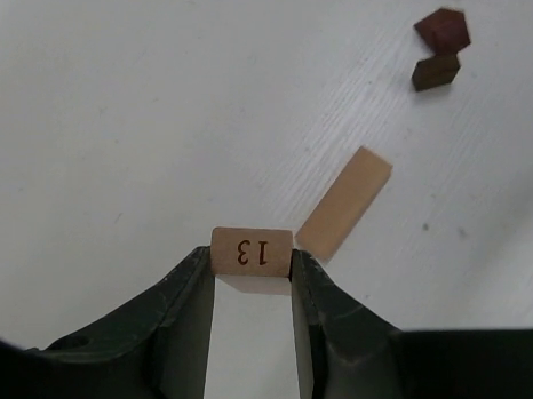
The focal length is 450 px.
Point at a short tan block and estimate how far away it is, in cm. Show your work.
Position in the image: (240, 252)
Edges: (210, 251), (290, 253)
Apparent size = √((290 − 210)² + (253 − 251)²) = 80 px
True size ≈ 2.5 cm
Depth = focal length × true size ÷ apparent size = 450 × 2.5 ÷ 80 = 14.1 cm
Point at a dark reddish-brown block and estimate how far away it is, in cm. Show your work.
Position in the image: (444, 31)
Edges: (434, 13), (459, 51)
Apparent size = √((459 − 434)² + (51 − 13)²) = 45 px
True size ≈ 3.7 cm
Depth = focal length × true size ÷ apparent size = 450 × 3.7 ÷ 45 = 37.0 cm
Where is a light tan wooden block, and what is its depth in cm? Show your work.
Position in the image: (363, 177)
Edges: (327, 192), (360, 216)
Apparent size = √((360 − 327)² + (216 − 192)²) = 41 px
True size ≈ 3.1 cm
Depth = focal length × true size ÷ apparent size = 450 × 3.1 ÷ 41 = 34.0 cm
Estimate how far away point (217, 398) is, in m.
0.077
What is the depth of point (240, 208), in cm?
36.8
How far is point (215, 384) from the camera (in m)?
0.075
